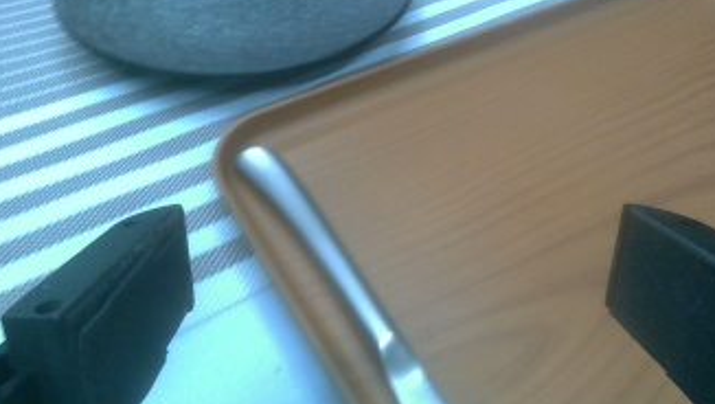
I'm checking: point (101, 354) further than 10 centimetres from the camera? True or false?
false
